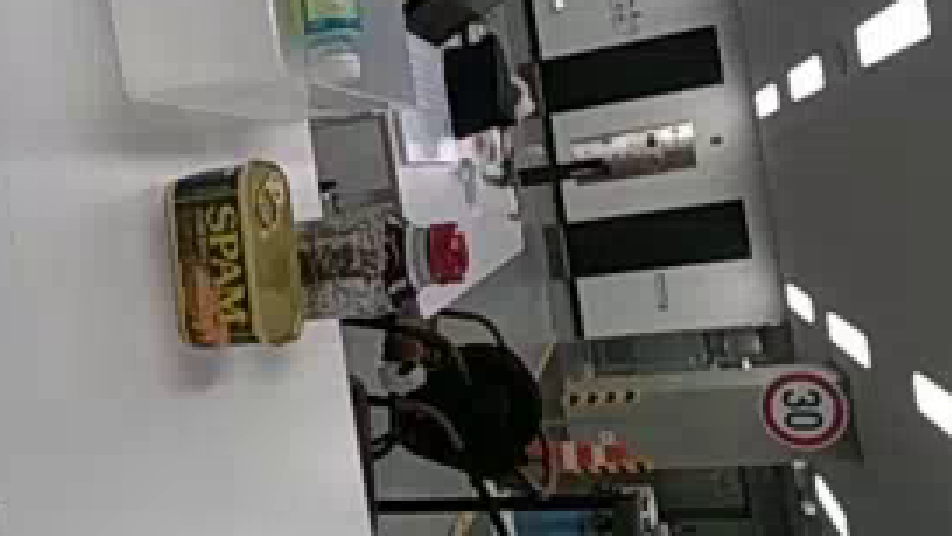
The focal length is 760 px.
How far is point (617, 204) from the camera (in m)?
7.780
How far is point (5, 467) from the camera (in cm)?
29.4
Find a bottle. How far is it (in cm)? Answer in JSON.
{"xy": [372, 257], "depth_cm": 46.7}
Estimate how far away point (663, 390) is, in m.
7.168
